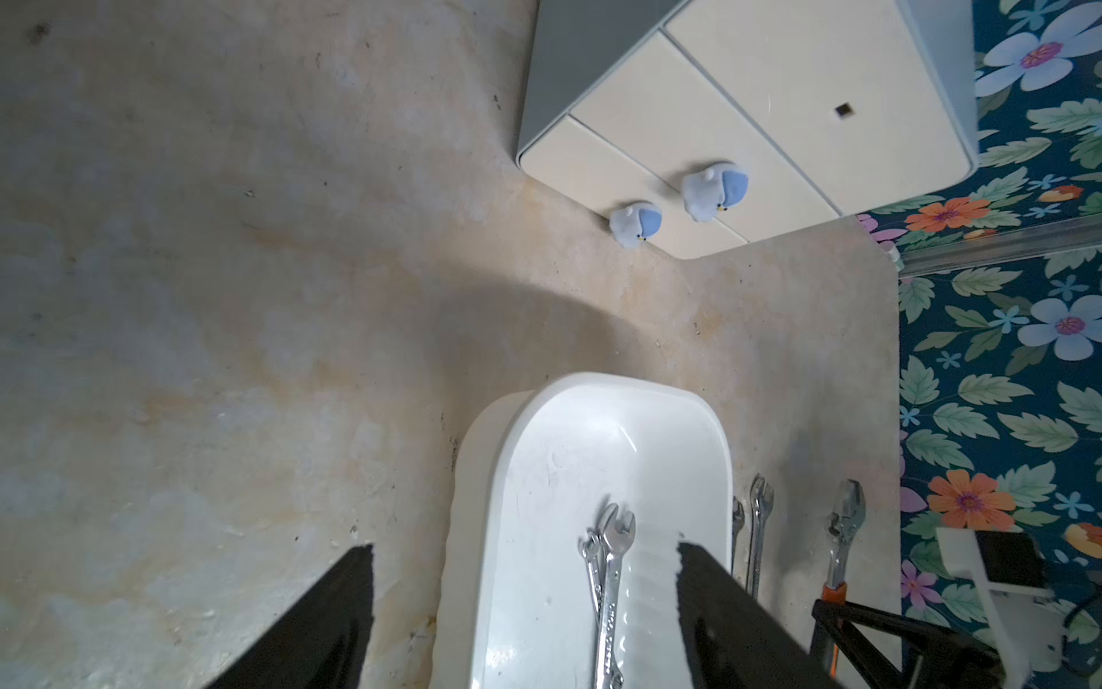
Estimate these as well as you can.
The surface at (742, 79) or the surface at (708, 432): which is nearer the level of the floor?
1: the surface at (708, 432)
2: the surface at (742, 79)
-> 1
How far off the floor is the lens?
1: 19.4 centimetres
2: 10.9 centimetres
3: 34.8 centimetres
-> 1
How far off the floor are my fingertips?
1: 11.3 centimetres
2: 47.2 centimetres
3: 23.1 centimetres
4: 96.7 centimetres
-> 1
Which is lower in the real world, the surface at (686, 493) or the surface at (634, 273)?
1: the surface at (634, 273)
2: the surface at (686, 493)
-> 1
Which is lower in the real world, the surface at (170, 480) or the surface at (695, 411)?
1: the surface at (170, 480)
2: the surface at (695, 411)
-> 1
